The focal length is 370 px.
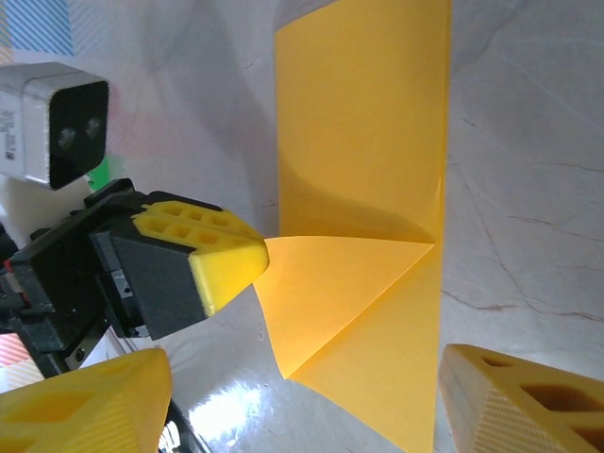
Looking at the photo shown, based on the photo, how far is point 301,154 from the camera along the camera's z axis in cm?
18.7

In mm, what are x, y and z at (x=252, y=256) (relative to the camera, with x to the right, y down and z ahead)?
(-21, 13, 175)

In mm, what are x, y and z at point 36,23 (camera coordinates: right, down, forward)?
(-423, -331, 595)

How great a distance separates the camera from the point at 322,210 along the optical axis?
181mm

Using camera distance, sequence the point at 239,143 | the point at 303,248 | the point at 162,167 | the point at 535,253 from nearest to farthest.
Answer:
the point at 535,253 → the point at 303,248 → the point at 239,143 → the point at 162,167

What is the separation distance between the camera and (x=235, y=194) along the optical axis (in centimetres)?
24.5

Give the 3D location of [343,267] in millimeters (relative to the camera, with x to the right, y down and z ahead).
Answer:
(22, 19, 174)

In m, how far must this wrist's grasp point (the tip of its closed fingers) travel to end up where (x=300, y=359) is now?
0.122

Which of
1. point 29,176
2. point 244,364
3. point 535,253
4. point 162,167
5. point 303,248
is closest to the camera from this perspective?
point 535,253

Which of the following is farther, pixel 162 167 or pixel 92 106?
pixel 162 167

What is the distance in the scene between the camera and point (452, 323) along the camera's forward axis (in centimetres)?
13.5

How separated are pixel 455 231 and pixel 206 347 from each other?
0.851ft

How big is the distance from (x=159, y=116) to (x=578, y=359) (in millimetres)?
334

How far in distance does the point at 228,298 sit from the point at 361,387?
0.077 metres

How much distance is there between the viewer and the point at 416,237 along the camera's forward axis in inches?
5.58

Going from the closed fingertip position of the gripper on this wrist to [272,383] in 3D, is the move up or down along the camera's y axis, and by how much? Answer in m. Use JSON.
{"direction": "down", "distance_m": 0.068}

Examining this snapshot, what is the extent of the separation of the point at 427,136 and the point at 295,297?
0.358ft

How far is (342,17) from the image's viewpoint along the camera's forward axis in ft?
0.505

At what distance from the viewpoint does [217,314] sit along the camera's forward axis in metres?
0.294

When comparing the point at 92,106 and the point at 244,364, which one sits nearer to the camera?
the point at 92,106

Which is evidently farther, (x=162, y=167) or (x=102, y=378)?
(x=162, y=167)

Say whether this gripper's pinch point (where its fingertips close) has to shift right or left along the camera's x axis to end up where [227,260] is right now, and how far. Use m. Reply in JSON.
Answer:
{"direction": "left", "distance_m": 0.033}

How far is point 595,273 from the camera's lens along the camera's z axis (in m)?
0.099

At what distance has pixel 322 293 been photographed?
18.6 centimetres

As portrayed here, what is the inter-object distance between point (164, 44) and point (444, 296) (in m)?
0.288

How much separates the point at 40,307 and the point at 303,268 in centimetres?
11.7

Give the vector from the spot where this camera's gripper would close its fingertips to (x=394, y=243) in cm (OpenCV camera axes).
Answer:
(3.8, -2.9, 5.7)
